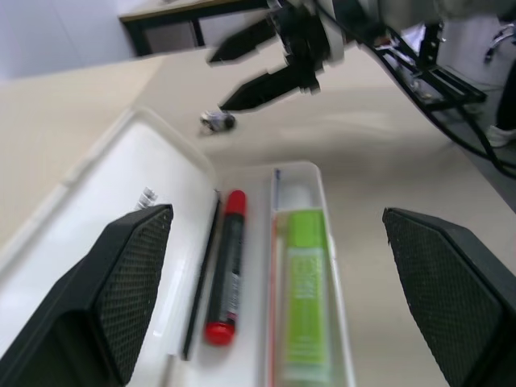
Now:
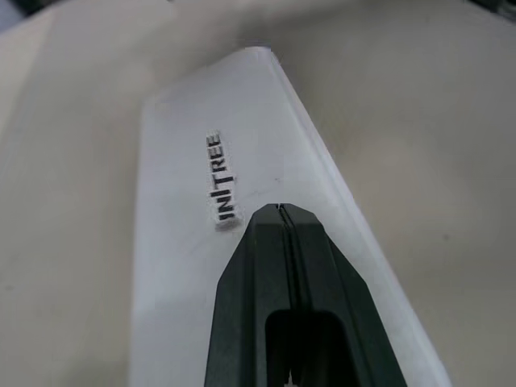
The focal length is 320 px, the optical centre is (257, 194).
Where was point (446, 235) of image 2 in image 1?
[406, 306]
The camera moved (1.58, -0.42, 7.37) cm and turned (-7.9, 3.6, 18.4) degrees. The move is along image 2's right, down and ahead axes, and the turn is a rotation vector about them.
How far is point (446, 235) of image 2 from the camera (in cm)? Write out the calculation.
In image 1: (406, 306)
Lens distortion: small
Without the rotation = (406, 306) rotated by (7.9, -3.6, -18.4) degrees = (398, 211)
Parallax in x = 398 - 446 = -48 px
Pixels from centre = 398 - 257 = 141 px
Depth = (focal length · move right - pixels from centre · move ahead) / parallax = (320 · 1.58 - 141 · 7.37) / (-48) = (505.6 - 1039.17) / (-48) = -533.57 / (-48) = 11.1 cm
